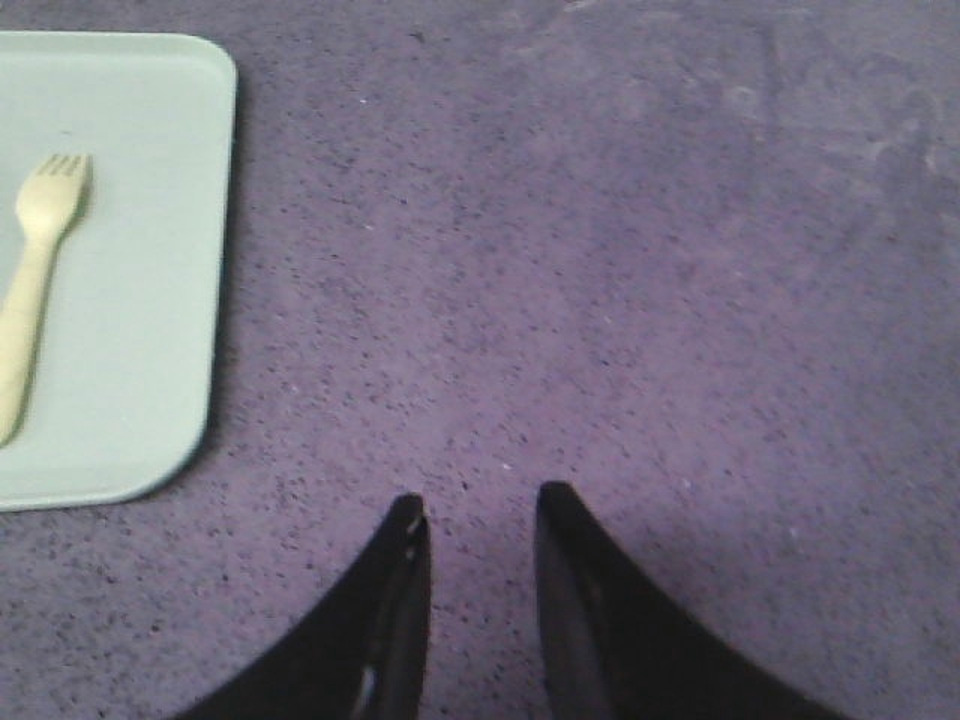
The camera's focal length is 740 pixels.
How much do the fingers need to go left or right to get in line with the plate @ (114, 419)?
[A] 15 cm left
[B] 15 cm right
A
tcp to the plate @ (114, 419) along the approach axis, how far
[A] 30 cm
[B] 17 cm
[C] 6 cm
[D] 10 cm
B
